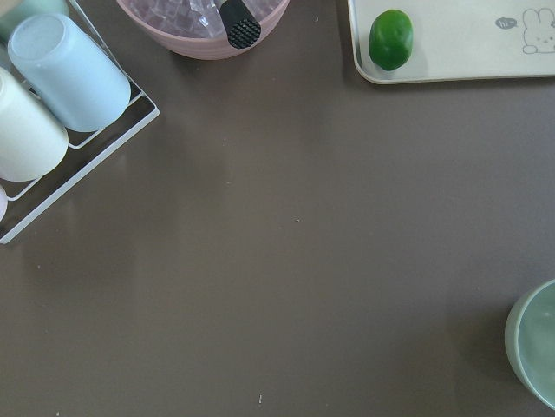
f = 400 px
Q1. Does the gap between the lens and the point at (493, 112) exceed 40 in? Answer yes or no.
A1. No.

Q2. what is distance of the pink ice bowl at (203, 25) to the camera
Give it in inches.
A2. The pink ice bowl at (203, 25) sits about 17.0 in away.

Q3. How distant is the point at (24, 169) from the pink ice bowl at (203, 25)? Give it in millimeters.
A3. I get 230 mm.

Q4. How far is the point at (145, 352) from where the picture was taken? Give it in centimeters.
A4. I'd estimate 42.7 cm.

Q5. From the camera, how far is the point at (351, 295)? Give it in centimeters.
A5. Somewhere near 44.4 cm.

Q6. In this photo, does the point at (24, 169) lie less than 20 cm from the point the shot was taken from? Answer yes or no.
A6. No.

